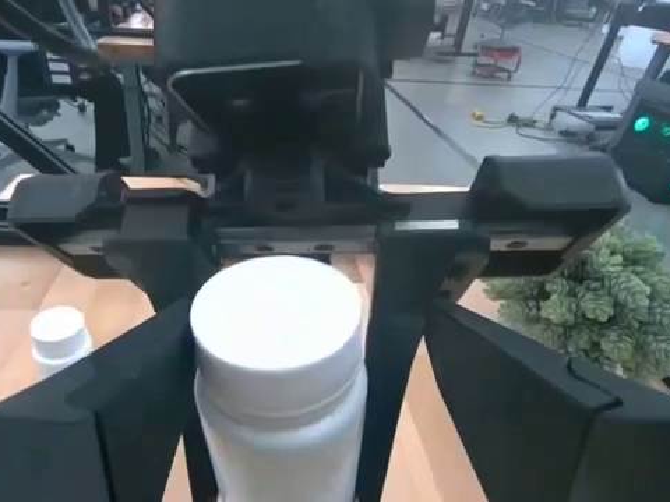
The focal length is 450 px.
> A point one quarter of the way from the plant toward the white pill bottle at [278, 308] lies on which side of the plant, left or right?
Left
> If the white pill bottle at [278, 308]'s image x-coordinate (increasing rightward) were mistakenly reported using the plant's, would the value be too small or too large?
Too large
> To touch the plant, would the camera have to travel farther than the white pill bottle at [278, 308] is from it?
Yes
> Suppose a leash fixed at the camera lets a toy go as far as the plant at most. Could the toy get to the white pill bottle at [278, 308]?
Yes
